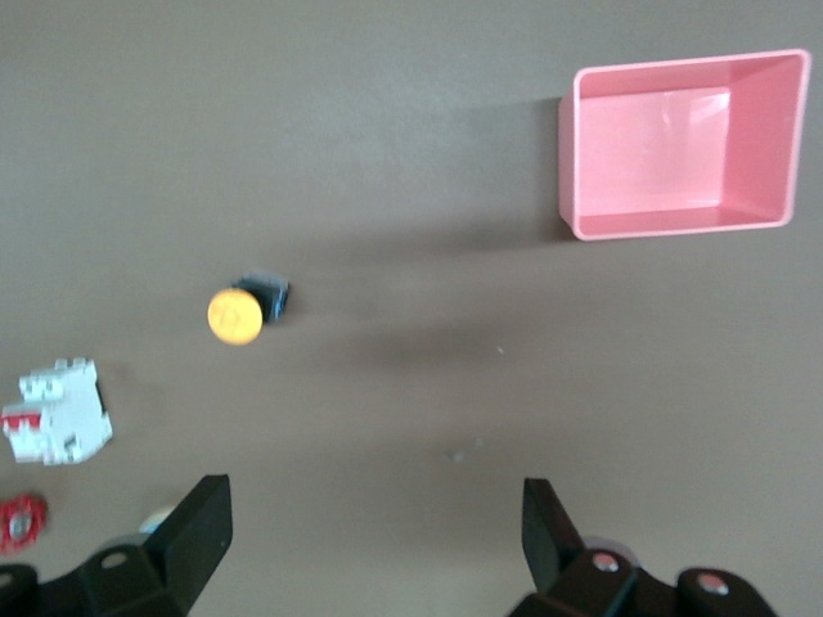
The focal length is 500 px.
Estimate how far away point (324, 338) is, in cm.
43.8
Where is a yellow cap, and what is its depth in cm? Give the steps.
Pixel: (235, 314)
Opposite edges: (235, 289), (235, 343)
Size in the image = 343 - 289 = 54 px
Actual size: about 3.9 cm
Depth = focal length * actual size / size in the image = 500 * 3.9 / 54 = 36.1 cm
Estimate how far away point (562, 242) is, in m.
0.411
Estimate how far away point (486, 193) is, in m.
0.401
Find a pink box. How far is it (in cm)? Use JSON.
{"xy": [678, 147], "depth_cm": 38.6}
